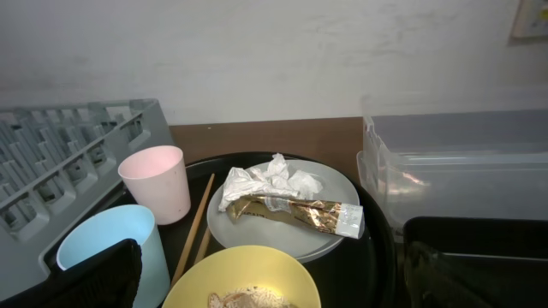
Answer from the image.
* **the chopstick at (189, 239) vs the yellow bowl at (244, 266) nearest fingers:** The yellow bowl.
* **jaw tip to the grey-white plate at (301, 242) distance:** 22.9 cm.
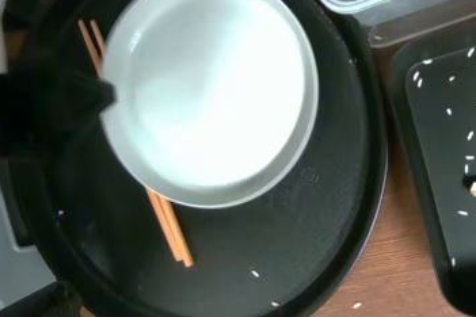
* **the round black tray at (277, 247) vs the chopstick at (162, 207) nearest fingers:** The round black tray.
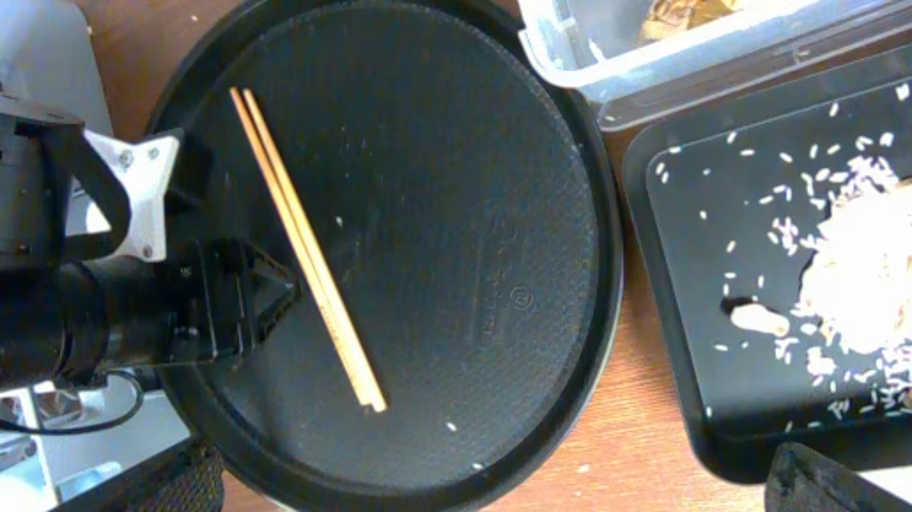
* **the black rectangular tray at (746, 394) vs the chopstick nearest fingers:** The black rectangular tray.
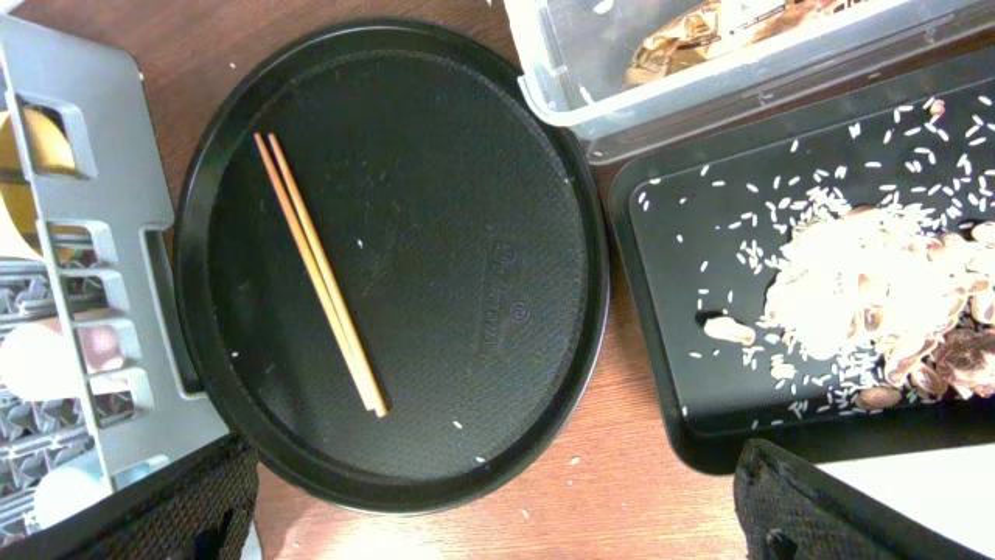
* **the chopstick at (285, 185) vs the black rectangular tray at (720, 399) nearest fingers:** The black rectangular tray.
